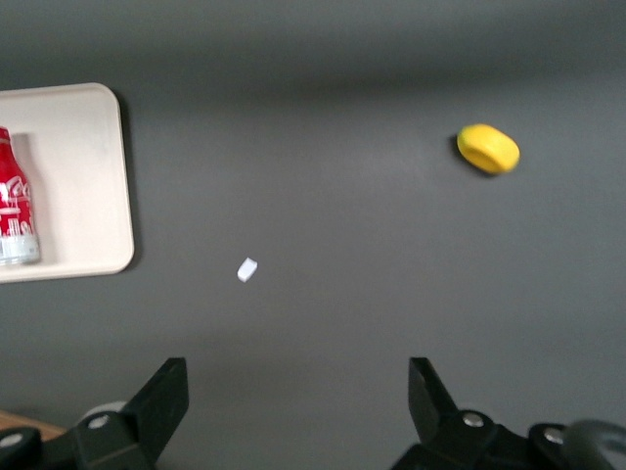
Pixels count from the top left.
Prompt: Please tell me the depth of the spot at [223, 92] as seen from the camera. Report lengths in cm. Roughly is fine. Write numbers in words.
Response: fifty-four centimetres

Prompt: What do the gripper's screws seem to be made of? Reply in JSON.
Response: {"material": "metal"}

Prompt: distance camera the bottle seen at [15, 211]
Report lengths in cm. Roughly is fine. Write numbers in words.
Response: fifty-one centimetres

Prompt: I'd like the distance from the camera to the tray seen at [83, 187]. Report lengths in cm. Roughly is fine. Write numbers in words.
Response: fifty-four centimetres

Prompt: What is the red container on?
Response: The red container is on a pale tray.

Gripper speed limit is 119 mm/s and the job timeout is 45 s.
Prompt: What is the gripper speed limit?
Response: The gripper speed limit is 119 mm/s.

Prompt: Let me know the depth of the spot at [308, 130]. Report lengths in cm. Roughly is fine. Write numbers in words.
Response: fifty-four centimetres

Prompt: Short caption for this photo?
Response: Gripper above a few objects on grey

